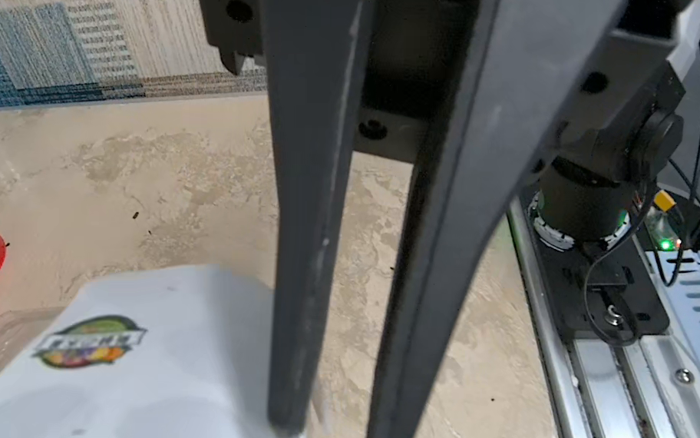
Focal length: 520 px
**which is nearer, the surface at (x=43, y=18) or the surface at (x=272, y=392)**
surface at (x=272, y=392)

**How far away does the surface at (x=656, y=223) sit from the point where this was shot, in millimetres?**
429

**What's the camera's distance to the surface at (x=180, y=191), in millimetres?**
515

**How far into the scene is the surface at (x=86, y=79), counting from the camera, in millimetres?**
717

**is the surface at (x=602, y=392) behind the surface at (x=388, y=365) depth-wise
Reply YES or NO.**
YES

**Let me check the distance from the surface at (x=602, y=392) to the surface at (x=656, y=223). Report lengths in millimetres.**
154

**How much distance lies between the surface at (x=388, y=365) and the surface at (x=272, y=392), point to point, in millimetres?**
21

